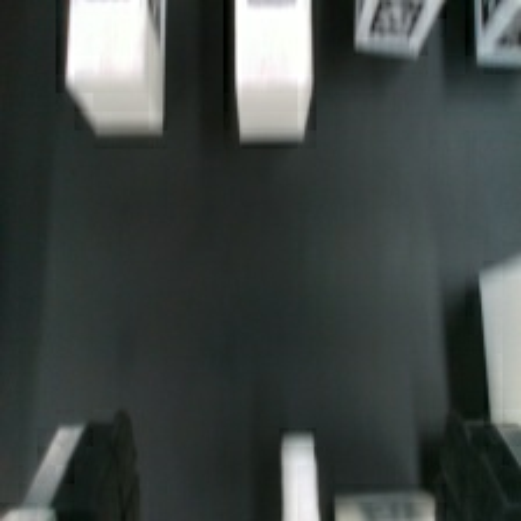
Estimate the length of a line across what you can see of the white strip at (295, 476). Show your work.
True size ≈ 1.3 cm
Endpoints: (282, 476), (317, 476)
Apparent size = 317 − 282 = 35 px
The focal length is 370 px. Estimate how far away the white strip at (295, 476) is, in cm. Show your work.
Depth = focal length × true size / apparent size = 370 × 1.3 / 35 = 13.7 cm
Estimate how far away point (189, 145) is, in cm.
17.1
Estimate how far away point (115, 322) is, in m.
0.16
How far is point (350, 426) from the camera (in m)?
0.16
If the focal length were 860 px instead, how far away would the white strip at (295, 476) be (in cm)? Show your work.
Depth = focal length × true size / apparent size = 860 × 1.3 / 35 = 31.9 cm
